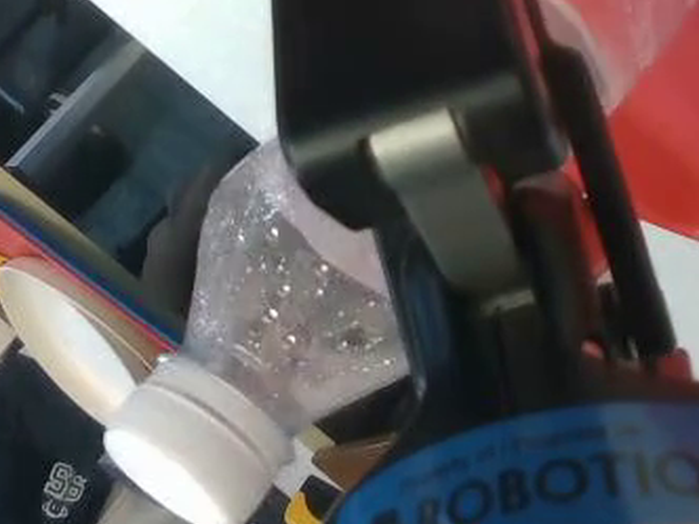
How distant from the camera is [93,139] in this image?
288.1 centimetres

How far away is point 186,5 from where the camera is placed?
23.02 inches

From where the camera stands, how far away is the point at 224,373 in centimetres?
24.5

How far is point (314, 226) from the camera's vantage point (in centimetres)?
23.6

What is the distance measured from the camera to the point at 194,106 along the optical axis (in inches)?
99.75

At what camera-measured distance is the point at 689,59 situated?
16.25 inches

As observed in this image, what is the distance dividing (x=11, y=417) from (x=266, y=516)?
380 millimetres

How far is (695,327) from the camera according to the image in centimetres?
54.7

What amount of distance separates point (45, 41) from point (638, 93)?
3.879ft

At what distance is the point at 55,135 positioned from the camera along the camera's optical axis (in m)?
1.536

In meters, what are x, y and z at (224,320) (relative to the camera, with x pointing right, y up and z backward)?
(-0.024, -0.011, -0.247)

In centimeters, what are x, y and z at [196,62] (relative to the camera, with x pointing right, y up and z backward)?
(-7.5, 9.8, -62.3)

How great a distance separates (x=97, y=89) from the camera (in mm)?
1558

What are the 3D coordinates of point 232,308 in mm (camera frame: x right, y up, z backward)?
(-22, -9, -246)
